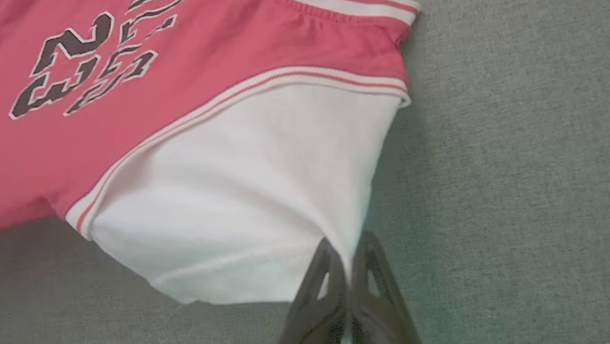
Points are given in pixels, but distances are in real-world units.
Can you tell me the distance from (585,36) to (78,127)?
28.6 centimetres

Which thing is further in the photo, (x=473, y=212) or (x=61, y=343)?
(x=61, y=343)

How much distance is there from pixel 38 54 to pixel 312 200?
1.067ft

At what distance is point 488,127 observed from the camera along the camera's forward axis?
0.633 feet

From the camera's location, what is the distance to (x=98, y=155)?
236mm

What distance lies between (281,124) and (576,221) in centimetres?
13.2

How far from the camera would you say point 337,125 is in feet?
0.560

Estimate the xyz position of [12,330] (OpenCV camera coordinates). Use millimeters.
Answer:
(-190, 103, 271)

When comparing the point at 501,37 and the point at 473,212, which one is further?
the point at 501,37

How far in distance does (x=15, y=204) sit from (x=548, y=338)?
274mm

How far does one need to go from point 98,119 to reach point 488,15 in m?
0.230

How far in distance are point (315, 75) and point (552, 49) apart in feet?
0.380

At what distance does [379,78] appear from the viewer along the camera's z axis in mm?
197

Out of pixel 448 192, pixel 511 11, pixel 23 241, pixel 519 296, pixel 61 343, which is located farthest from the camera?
pixel 23 241

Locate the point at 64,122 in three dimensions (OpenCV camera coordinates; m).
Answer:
(-0.153, -0.031, 0.280)

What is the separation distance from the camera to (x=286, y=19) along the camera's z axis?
0.793ft

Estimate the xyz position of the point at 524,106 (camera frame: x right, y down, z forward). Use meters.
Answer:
(0.104, -0.031, 0.190)

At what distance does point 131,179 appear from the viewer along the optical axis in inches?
7.52

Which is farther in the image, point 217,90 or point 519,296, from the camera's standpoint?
point 217,90

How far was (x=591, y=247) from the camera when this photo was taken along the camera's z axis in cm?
16.0

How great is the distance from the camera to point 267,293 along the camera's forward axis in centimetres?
14.8

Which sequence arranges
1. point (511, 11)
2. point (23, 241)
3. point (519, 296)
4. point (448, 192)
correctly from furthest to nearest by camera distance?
point (23, 241)
point (511, 11)
point (448, 192)
point (519, 296)

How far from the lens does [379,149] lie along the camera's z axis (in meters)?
0.163
